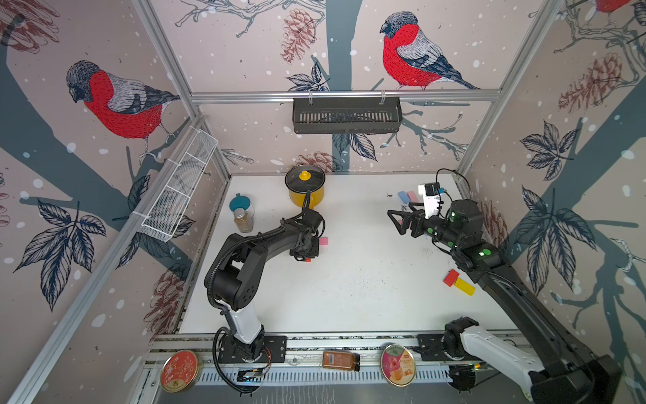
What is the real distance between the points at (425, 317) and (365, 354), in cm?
23.6
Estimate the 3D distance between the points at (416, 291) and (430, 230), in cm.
34.5
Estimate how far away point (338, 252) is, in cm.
96.2
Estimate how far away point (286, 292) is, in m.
0.862
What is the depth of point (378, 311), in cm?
82.7
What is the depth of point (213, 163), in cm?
117.4
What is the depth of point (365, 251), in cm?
95.9
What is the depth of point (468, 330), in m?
0.639
